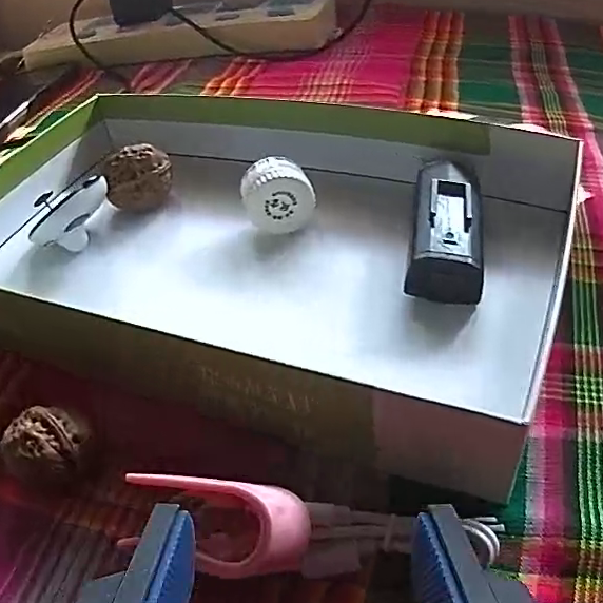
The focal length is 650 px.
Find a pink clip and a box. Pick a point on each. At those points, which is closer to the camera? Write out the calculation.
Pink clip: pixel (275, 517), depth ≈ 13.7 cm
Box: pixel (298, 335), depth ≈ 21.7 cm
Comparison: 13.7 < 21.7
Closer: pink clip
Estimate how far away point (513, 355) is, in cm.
19.9
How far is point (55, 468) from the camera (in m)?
0.17
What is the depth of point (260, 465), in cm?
18.3
